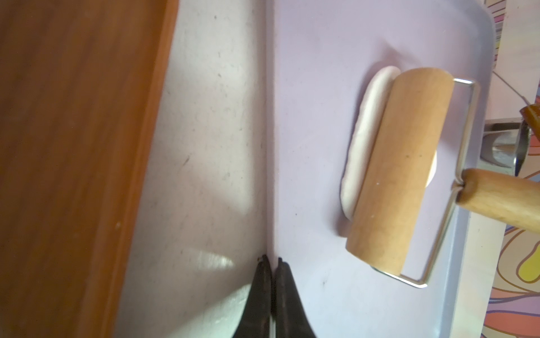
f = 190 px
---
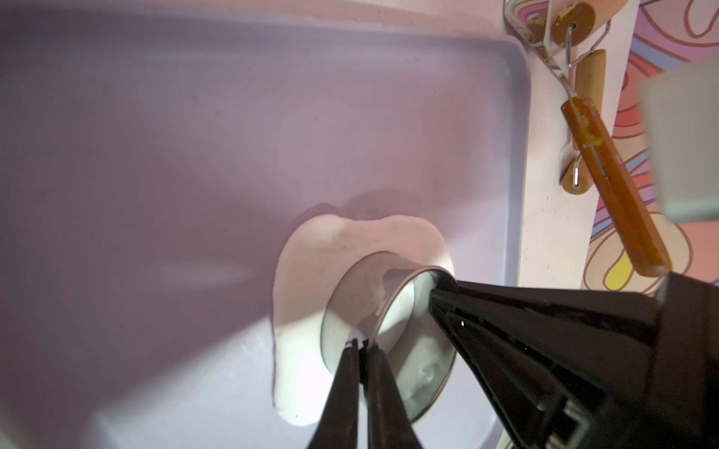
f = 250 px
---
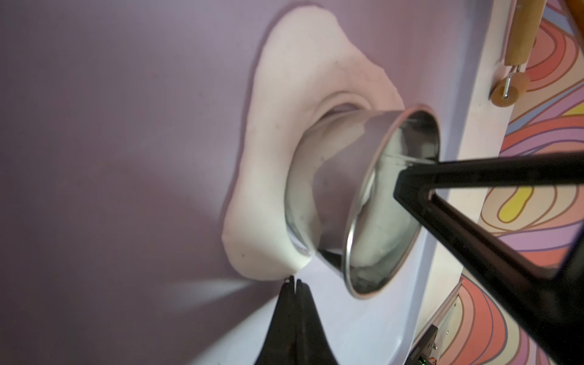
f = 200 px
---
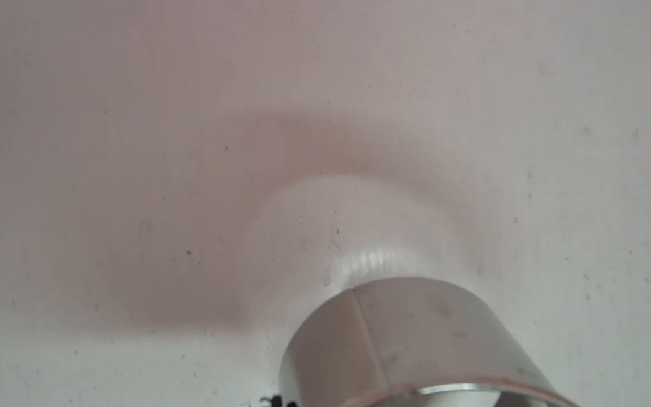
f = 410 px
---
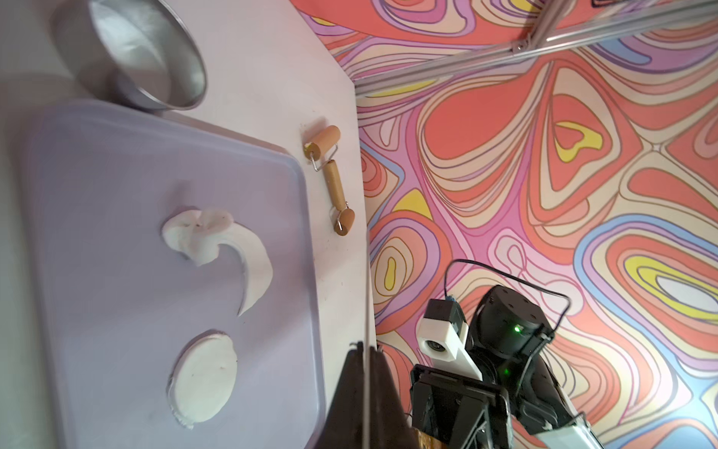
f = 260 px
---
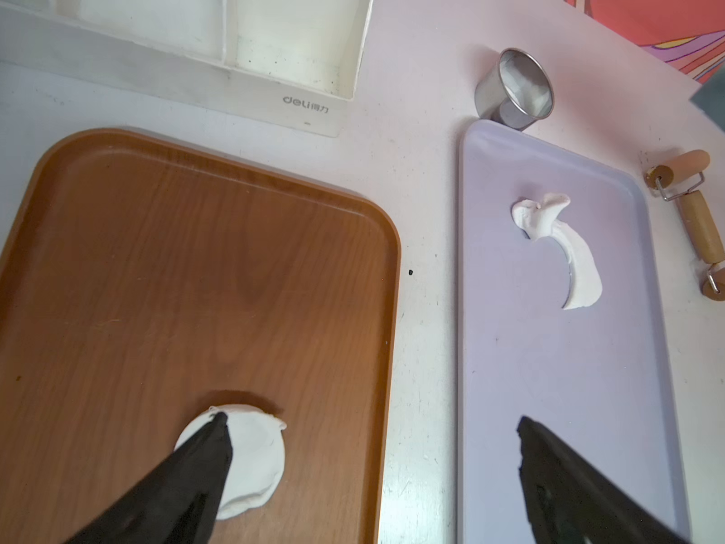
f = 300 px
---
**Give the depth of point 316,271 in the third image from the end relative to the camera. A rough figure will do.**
13 cm

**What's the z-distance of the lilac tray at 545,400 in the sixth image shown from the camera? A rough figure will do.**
27 cm

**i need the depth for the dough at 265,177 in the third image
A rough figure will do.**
8 cm

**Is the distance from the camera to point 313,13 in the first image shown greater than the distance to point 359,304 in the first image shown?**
no

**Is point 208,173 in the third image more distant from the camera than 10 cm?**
no

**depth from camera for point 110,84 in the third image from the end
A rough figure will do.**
12 cm

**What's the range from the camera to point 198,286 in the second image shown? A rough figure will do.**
9 cm

